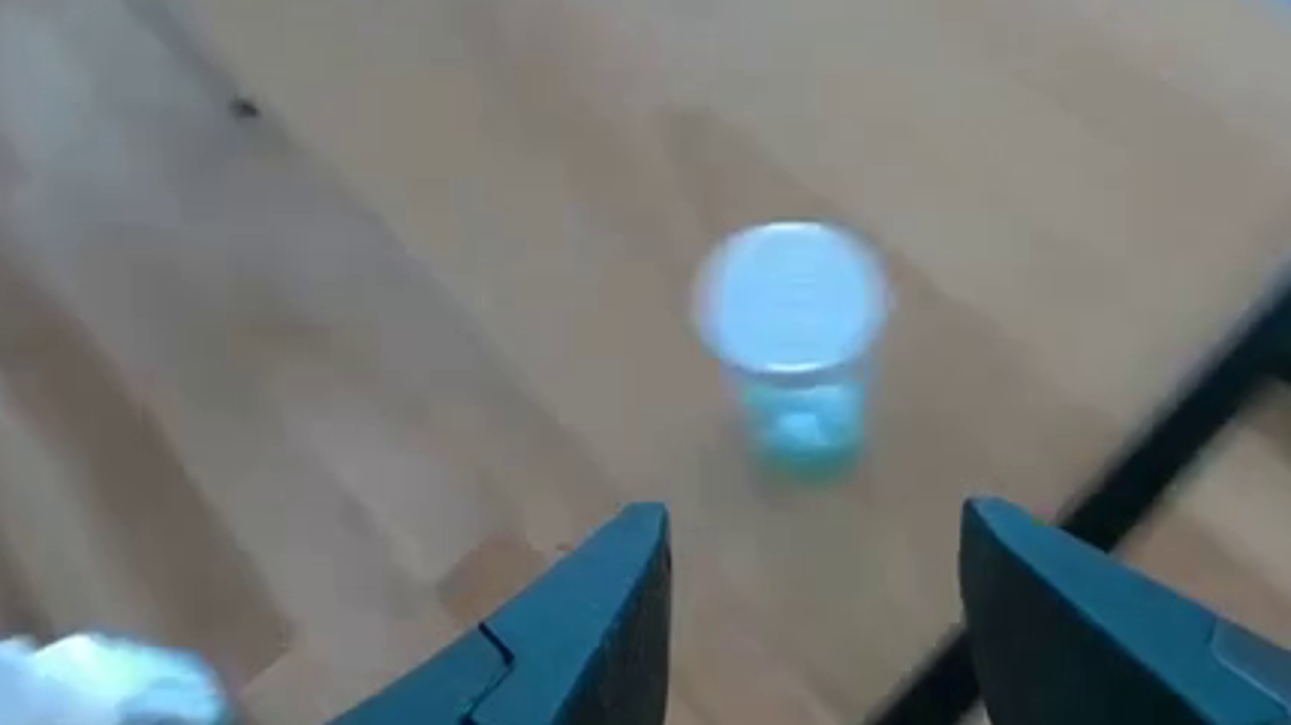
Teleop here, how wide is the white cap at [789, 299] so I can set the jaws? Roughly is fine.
roughly 3 centimetres
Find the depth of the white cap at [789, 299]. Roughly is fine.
roughly 15 centimetres
